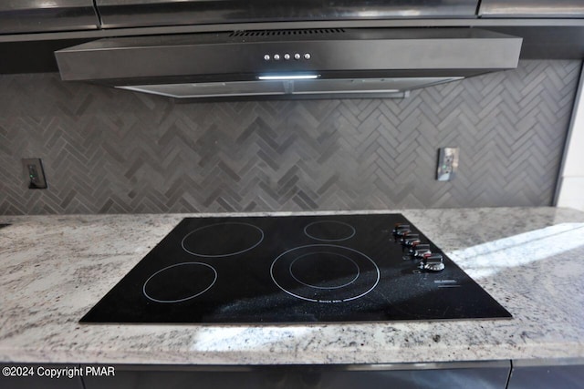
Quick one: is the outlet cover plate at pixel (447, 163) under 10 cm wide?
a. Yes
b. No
a. Yes
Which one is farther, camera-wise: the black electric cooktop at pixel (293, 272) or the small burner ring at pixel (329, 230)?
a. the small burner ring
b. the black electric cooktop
a. the small burner ring
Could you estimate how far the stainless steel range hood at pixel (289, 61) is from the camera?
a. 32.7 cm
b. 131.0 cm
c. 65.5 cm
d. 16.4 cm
c. 65.5 cm
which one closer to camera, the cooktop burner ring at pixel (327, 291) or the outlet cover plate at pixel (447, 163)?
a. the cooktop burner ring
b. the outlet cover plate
a. the cooktop burner ring
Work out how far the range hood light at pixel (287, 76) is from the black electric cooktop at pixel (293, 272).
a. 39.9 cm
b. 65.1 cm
a. 39.9 cm
